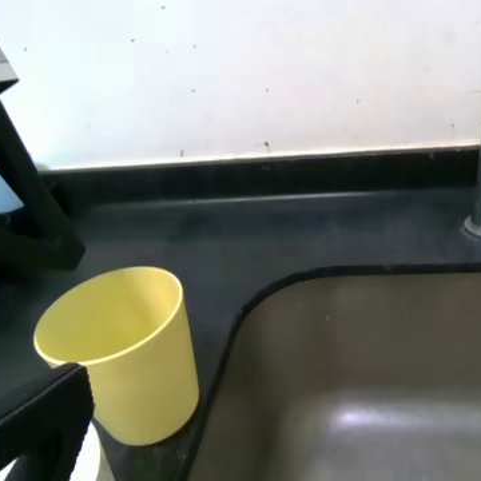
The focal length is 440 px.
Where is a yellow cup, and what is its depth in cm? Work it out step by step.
Location: (112, 328)
Edge pixels: (80, 284), (191, 411)
Size in the image = √((191 - 80)² + (411 - 284)²) = 169 px
Real size ≈ 9.6 cm
Distance = focal length × real size / size in the image = 440 × 9.6 / 169 = 25.0 cm
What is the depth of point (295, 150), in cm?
48.6
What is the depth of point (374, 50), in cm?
42.9
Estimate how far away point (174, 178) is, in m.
0.488
